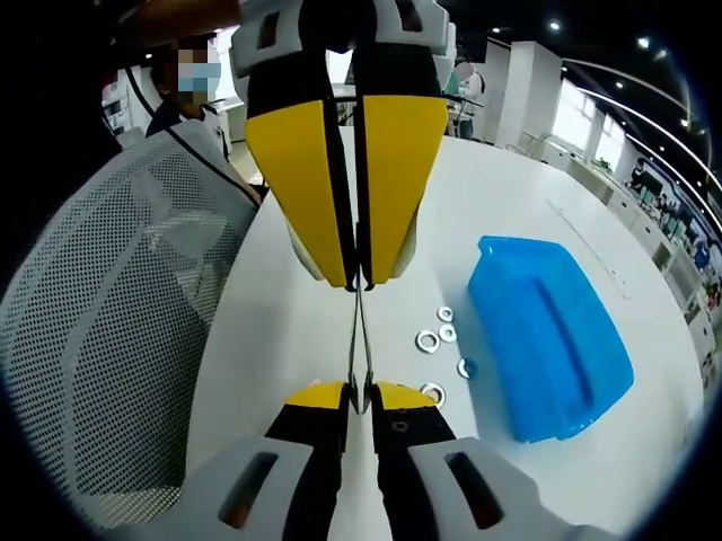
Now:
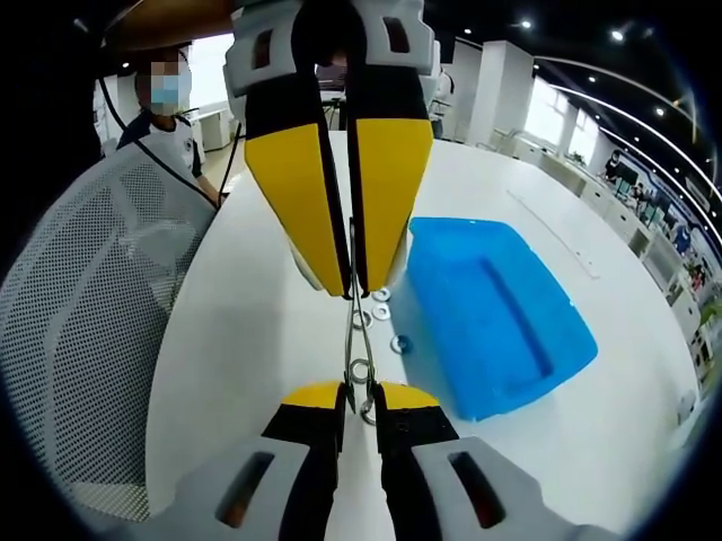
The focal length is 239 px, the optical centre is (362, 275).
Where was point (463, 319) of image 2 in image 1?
[537, 351]
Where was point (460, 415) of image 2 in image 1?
[515, 436]
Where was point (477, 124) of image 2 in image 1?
[506, 125]
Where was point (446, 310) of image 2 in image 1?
[517, 338]
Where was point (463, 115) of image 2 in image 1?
[492, 115]
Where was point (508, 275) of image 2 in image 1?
[559, 297]
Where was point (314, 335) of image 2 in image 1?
[380, 358]
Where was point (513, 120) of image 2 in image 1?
[543, 123]
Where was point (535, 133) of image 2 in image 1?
[563, 137]
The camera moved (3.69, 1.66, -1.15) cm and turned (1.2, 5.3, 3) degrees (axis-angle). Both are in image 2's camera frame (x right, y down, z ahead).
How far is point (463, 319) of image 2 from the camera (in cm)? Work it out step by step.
In image 1: (537, 351)
Lens distortion: too large to triangulate
Estimated depth ≈ 12.9 cm
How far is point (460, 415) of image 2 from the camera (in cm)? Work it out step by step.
In image 1: (515, 436)
Lens distortion: too large to triangulate
Estimated depth ≈ 13.1 cm
